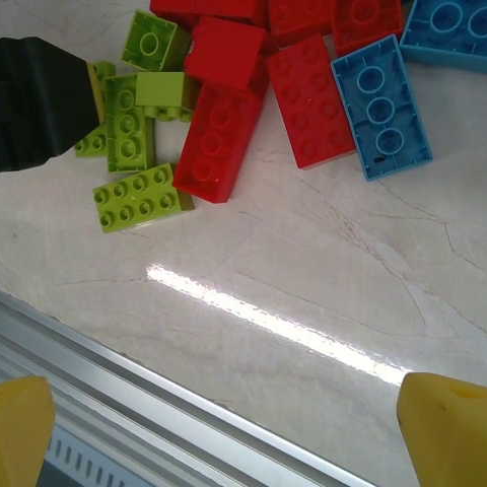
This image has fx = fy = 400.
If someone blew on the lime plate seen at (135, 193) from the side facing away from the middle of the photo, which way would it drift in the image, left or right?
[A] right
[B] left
A

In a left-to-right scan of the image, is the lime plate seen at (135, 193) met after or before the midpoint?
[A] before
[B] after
A

